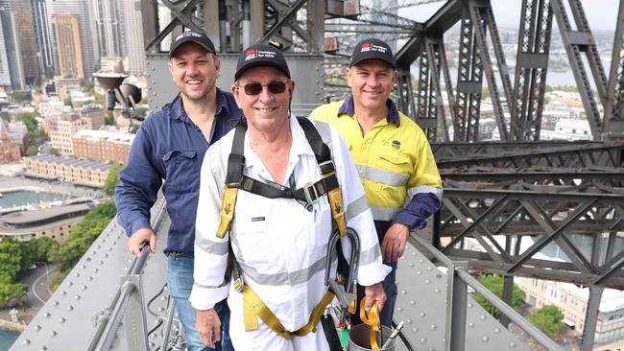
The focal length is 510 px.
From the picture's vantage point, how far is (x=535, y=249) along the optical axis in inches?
264

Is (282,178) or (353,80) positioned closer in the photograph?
(282,178)

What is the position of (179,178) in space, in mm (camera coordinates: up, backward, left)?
(-18, -2680, 701)

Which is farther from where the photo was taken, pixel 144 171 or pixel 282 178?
pixel 144 171

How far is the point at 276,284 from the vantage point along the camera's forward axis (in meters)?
2.20

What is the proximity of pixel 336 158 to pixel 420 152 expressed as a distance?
76 centimetres

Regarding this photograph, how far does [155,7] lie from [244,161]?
5350 mm

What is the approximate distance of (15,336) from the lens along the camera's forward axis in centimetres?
5212

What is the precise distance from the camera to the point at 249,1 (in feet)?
23.7

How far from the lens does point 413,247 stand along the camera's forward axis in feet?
16.1

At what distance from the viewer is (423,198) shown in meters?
2.83

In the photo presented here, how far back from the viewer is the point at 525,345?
11.1 ft

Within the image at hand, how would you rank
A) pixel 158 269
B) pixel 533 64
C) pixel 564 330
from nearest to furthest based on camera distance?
pixel 158 269 < pixel 533 64 < pixel 564 330

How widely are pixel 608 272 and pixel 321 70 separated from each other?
4661 millimetres

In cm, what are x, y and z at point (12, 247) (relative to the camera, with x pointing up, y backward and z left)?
(-846, -5934, 3500)

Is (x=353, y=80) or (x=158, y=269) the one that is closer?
(x=353, y=80)

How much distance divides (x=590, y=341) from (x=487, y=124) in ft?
239

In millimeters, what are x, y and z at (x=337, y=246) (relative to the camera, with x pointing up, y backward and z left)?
(-338, -2404, -120)

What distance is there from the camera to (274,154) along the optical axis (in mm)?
2234

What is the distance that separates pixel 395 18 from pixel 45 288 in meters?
52.1

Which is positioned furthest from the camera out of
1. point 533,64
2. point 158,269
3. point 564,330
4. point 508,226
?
point 564,330

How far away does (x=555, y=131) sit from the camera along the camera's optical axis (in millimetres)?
74750

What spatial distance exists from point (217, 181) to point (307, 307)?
687 millimetres
